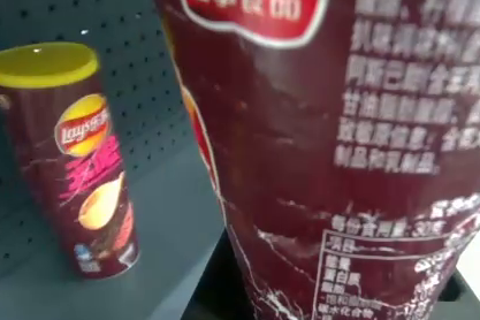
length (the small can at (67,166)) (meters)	0.201
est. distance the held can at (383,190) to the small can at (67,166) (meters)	0.299
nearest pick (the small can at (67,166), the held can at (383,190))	held can
